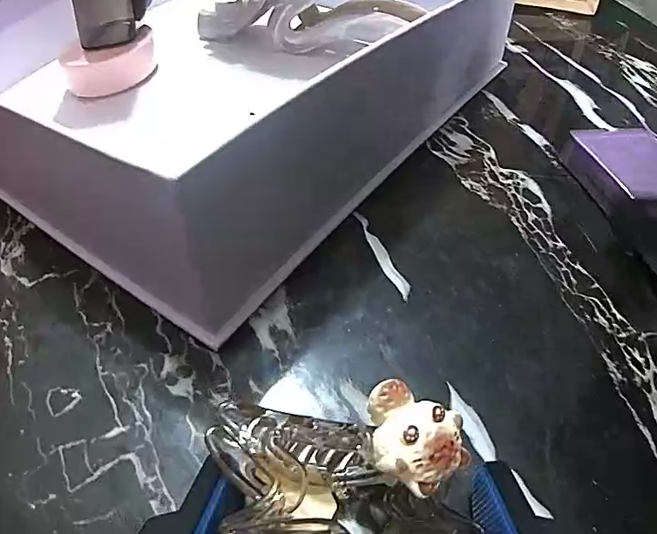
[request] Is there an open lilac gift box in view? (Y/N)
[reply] Y.
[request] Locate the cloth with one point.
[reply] No cloth in view, so I can't say.
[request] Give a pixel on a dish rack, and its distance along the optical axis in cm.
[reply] This image doesn't seem to have a dish rack in it.
